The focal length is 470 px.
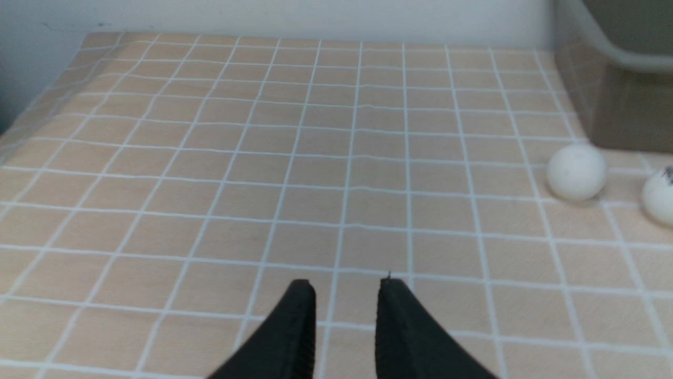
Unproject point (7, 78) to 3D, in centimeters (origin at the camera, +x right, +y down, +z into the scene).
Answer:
(-45.0, -15.9, 64.4)

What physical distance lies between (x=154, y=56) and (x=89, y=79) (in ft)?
0.236

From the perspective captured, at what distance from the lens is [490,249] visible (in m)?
0.325

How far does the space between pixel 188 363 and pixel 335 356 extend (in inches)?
3.15

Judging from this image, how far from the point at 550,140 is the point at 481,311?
7.85 inches

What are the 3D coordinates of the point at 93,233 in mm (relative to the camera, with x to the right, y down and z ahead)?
(-168, 26, 327)

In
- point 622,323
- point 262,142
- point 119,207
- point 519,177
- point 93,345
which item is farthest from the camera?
point 262,142

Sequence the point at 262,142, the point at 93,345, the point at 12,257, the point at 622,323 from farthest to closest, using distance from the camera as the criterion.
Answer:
the point at 262,142, the point at 12,257, the point at 622,323, the point at 93,345

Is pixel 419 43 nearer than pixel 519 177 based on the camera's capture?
No

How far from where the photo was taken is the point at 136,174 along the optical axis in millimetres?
374

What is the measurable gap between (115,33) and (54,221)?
318mm

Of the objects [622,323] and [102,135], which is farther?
[102,135]

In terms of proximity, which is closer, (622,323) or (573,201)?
(622,323)

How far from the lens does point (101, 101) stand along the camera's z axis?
452 mm

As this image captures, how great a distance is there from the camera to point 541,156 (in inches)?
15.74

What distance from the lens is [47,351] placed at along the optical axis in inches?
10.27

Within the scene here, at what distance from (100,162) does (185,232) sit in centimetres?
11.3

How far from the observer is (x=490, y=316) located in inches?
11.26

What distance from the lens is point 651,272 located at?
1.029 ft

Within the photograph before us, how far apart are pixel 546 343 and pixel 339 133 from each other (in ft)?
0.767

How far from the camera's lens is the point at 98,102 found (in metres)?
0.450

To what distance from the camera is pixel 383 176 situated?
0.379 m

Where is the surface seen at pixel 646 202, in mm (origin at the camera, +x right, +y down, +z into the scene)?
(216, 5, 335)
